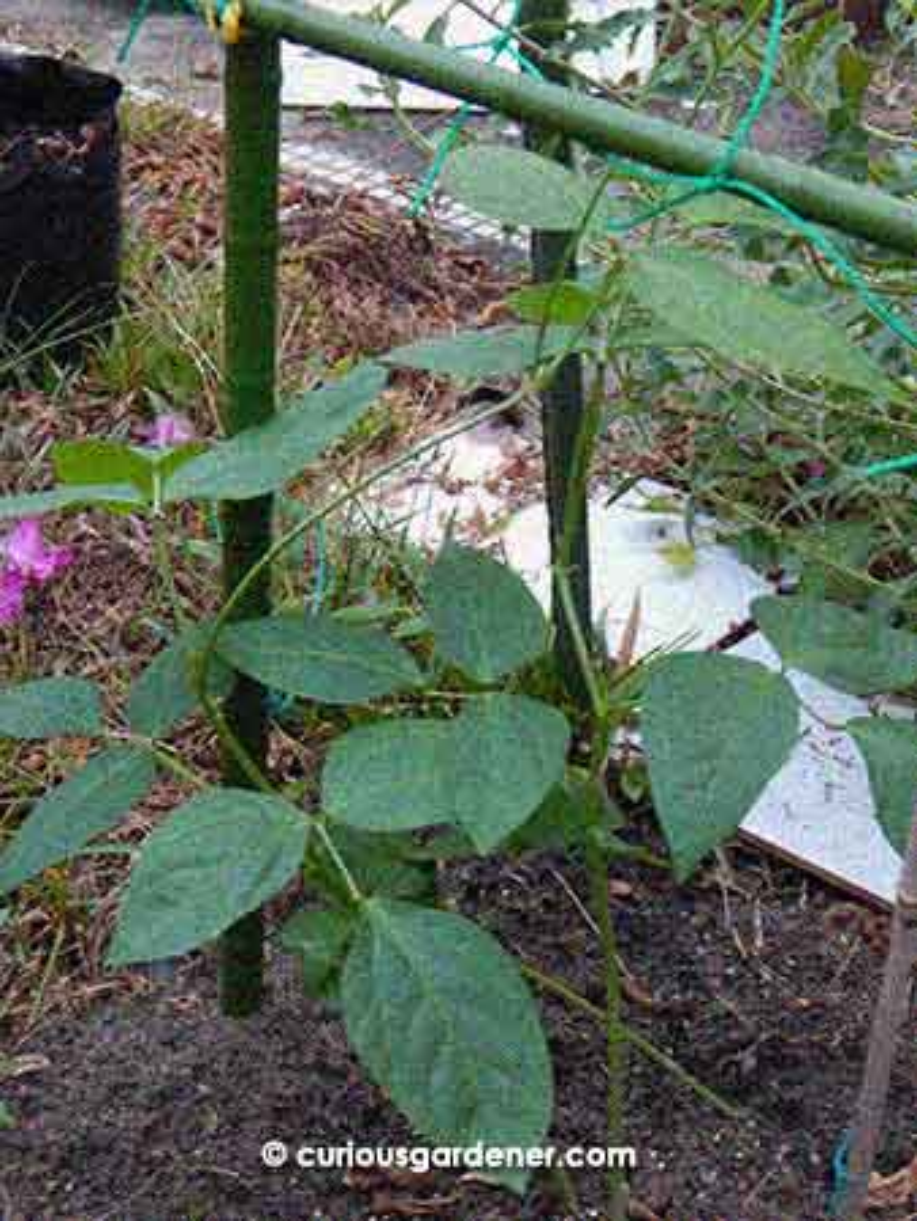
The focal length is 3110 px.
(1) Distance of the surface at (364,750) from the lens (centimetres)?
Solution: ~140.3 cm
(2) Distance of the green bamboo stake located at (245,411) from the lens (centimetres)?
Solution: ~160.2 cm
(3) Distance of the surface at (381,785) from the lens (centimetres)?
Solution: ~138.5 cm
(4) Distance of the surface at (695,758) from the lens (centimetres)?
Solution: ~133.8 cm
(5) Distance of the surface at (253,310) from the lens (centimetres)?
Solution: ~159.4 cm
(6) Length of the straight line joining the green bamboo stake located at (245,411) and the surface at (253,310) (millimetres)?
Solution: ~52 mm
